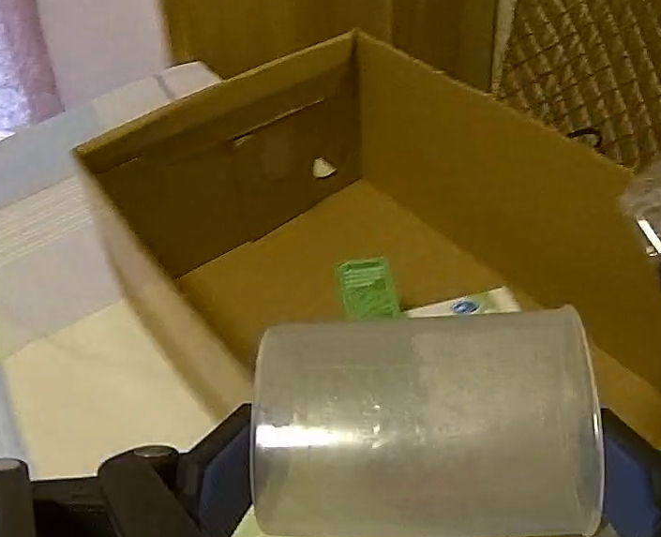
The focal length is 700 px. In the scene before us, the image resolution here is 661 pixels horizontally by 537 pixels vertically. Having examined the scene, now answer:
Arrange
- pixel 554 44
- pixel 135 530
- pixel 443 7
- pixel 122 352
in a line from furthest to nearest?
1. pixel 443 7
2. pixel 554 44
3. pixel 122 352
4. pixel 135 530

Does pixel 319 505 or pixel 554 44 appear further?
pixel 554 44

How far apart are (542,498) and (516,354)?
0.030 m

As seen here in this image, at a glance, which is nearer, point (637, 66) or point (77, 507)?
point (77, 507)

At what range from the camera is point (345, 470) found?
0.437ft

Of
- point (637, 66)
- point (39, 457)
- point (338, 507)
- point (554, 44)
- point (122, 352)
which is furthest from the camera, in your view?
point (554, 44)

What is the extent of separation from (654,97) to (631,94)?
3.3 cm

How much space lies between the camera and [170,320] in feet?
1.097

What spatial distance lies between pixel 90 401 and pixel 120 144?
156 mm

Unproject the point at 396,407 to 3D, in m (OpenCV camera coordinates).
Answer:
(0.013, 0.027, 0.136)

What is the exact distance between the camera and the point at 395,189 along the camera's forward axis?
518 mm

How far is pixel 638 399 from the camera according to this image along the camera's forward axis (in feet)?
1.251

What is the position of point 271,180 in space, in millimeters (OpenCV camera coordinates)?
(-42, -61, 483)

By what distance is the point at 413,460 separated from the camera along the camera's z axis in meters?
0.132

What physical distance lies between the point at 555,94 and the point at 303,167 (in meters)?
0.474

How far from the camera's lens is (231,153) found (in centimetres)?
44.9

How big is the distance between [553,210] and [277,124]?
0.189m

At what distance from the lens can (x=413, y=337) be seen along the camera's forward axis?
146 millimetres

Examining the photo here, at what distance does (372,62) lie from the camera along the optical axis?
1.511 feet

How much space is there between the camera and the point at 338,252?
492mm

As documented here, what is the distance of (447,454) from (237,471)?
0.040 m

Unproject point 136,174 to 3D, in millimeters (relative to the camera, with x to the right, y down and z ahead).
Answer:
(-118, -56, 411)

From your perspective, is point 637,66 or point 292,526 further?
point 637,66
